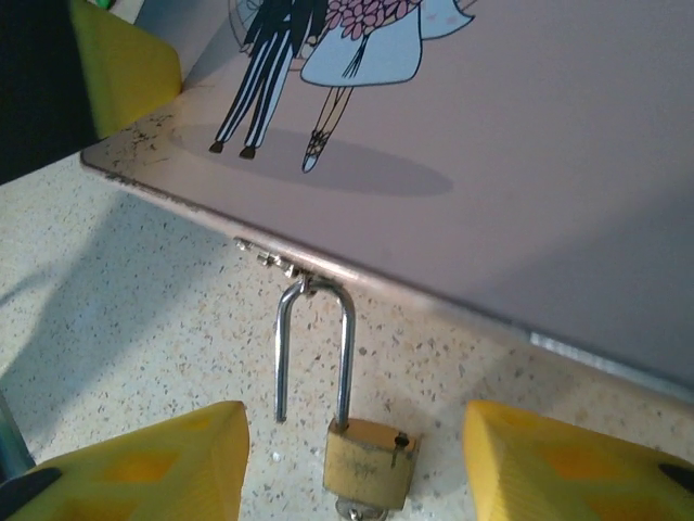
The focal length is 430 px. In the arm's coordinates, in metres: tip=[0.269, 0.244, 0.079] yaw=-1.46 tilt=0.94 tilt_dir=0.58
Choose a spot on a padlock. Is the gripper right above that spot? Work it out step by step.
Padlock: at (370, 455)
Where the gripper would land: (459, 420)
Offset right in the image ≈ -0.024 m
Offset up in the image ≈ -0.010 m
Image right, in the arm's axes = (cos(yaw), sin(yaw)) = (cos(-1.46), sin(-1.46)) = (0.111, -0.994)
Image up, in the arm's axes = (-sin(yaw), cos(yaw)) = (0.994, 0.111)
Move = offset right × image right + offset up × image up = -0.024 × (0.111, -0.994) + (-0.010) × (0.994, 0.111) = (-0.013, 0.023) m
New position = tip + move = (0.269, 0.244) + (-0.013, 0.023) = (0.256, 0.267) m
Length of the move = √((-0.013)² + 0.023²) = 0.026 m
Lined up (within 0.02 m)? 0.026 ≥ 0.02, so no
